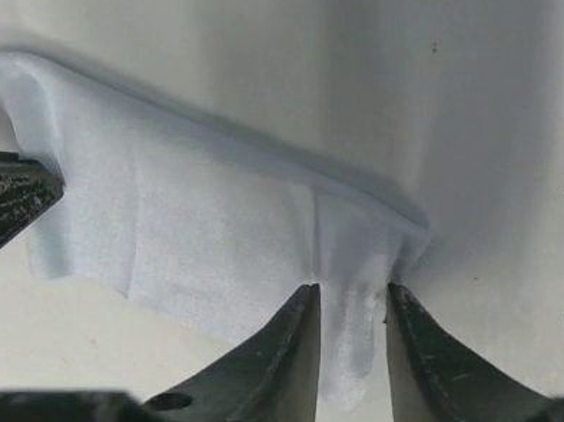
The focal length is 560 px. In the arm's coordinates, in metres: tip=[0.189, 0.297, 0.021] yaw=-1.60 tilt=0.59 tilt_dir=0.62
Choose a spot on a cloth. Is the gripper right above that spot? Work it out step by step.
Cloth: at (201, 225)
Where the gripper would land: (359, 290)
Offset right in the image ≈ -0.048 m
Offset up in the image ≈ 0.013 m
Image right, in the arm's axes = (cos(yaw), sin(yaw)) = (cos(-1.60), sin(-1.60)) = (-0.029, -1.000)
Image up, in the arm's axes = (-sin(yaw), cos(yaw)) = (1.000, -0.029)
Move = offset right × image right + offset up × image up = -0.048 × (-0.029, -1.000) + 0.013 × (1.000, -0.029) = (0.014, 0.048) m
Goal = tip + move = (0.189, 0.297) + (0.014, 0.048) = (0.203, 0.345) m
Distance to move = √(0.014² + 0.048²) = 0.050 m
Lined up (within 0.02 m)? 0.050 ≥ 0.02, so no
